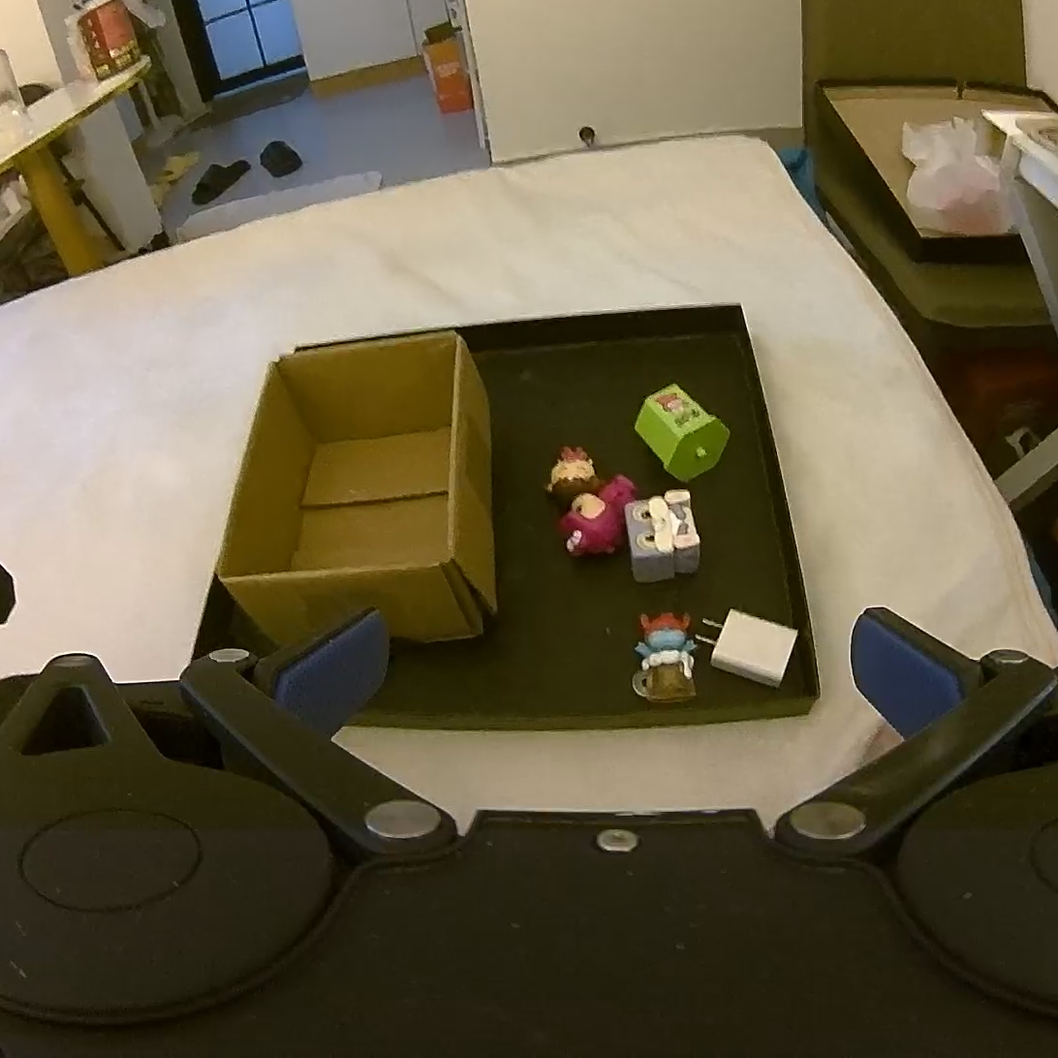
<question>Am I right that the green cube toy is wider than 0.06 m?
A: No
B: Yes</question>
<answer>A</answer>
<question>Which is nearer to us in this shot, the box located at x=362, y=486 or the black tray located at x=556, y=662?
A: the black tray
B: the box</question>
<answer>A</answer>
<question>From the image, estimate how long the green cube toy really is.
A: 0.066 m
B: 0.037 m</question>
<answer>A</answer>
